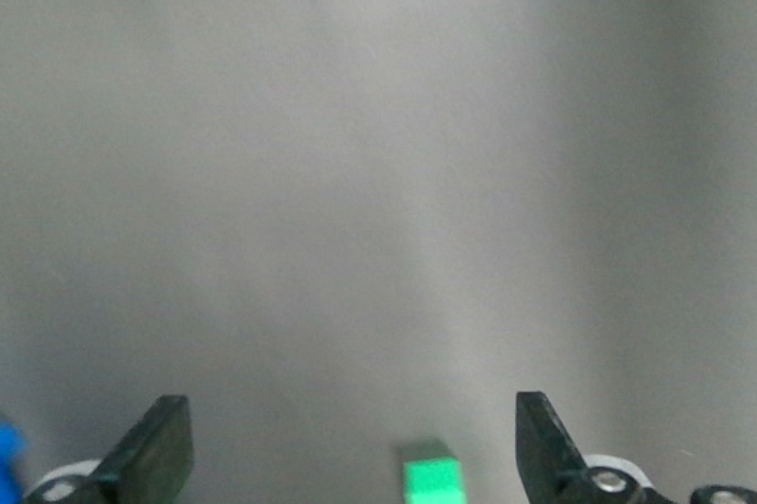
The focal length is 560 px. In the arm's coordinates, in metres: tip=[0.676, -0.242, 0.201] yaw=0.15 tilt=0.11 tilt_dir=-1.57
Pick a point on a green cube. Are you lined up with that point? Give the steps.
Green cube: pixel (433, 501)
Where the gripper would land: (379, 253)
Offset right in the picture ≈ 0.035 m
Offset up in the picture ≈ -0.164 m
Picture right, in the arm's axes = (cos(yaw), sin(yaw)) = (cos(0.15), sin(0.15)) = (0.989, 0.149)
Picture up, in the arm's axes = (-sin(yaw), cos(yaw)) = (-0.149, 0.989)
Move = offset right × picture right + offset up × picture up = 0.035 × (0.989, 0.149) + (-0.164) × (-0.149, 0.989) = (0.059, -0.157) m
Goal = tip + move = (0.676, -0.242) + (0.059, -0.157) = (0.735, -0.399) m
Distance to move = √(0.059² + (-0.157)²) = 0.168 m
Lined up (within 0.02 m)? 0.168 ≥ 0.02, so no
